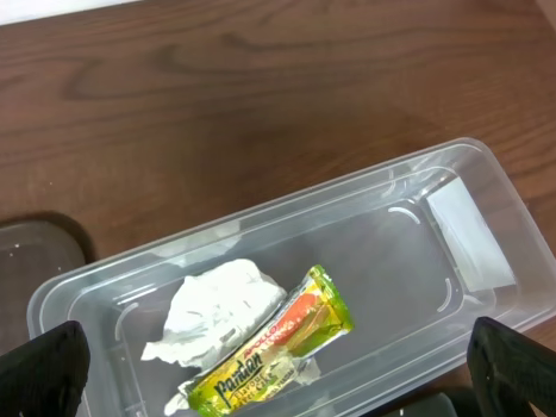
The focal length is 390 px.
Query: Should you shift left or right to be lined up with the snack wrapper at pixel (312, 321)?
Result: right
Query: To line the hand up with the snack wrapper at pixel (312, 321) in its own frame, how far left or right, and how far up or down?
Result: right: 0.030 meters / down: 0.117 meters
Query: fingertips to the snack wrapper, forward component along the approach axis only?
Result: 0.152 meters
